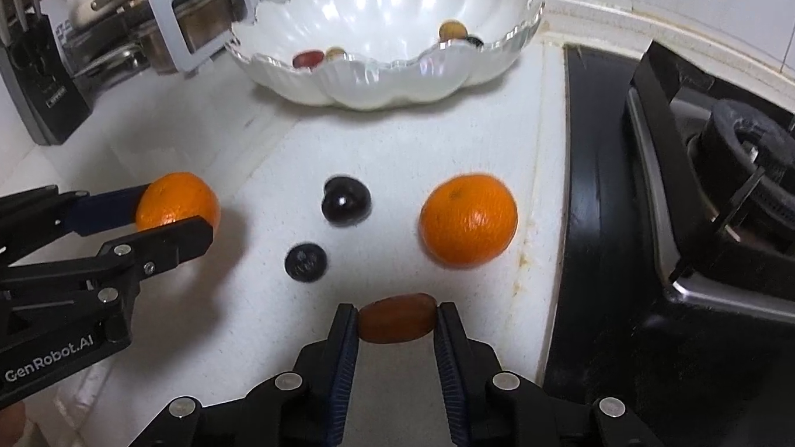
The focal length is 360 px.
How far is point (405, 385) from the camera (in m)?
0.142
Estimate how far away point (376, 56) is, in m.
0.328
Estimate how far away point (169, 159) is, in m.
0.276
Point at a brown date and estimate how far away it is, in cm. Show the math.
Location: (397, 324)
Edges: (394, 296), (402, 343)
Apparent span = √((402 - 394)² + (343 - 296)²) = 48 px
Actual span ≈ 1.6 cm
Depth = focal length · actual span / apparent span = 360 · 1.6 / 48 = 12.0 cm
